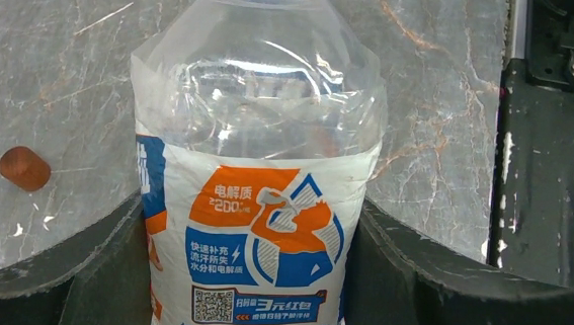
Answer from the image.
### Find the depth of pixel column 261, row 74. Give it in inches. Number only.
3.4

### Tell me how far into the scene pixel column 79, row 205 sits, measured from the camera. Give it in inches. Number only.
13.7

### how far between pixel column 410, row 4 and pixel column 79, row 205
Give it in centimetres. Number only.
35.4

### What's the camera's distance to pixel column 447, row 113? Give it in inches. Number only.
14.6

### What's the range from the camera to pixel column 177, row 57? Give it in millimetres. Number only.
88

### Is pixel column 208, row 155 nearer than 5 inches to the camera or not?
yes

